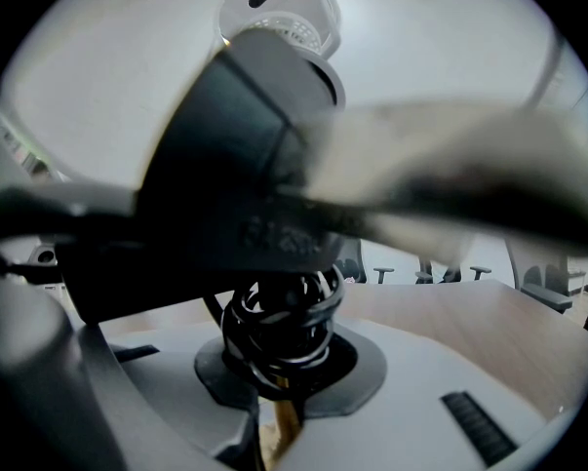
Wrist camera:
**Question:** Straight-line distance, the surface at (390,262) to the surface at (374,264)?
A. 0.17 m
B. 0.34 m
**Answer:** A. 0.17 m

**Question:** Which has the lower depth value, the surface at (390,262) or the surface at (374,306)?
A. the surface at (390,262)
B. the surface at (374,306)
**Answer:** B. the surface at (374,306)

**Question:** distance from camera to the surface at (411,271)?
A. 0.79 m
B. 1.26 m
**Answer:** B. 1.26 m

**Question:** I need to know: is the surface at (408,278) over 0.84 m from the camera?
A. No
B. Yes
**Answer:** B. Yes

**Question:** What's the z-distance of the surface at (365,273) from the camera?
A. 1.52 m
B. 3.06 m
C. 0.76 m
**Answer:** A. 1.52 m

